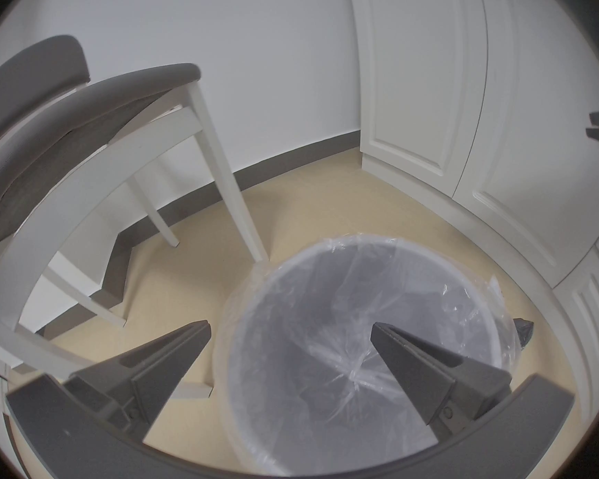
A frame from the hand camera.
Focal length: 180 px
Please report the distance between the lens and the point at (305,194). approximately 65.8 cm
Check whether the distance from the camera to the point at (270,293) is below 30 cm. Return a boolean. true
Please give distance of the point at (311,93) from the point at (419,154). approximately 48.8 cm
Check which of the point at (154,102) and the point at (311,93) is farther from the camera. the point at (311,93)
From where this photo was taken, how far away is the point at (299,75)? approximately 53.6 cm
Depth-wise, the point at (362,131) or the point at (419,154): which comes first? the point at (419,154)
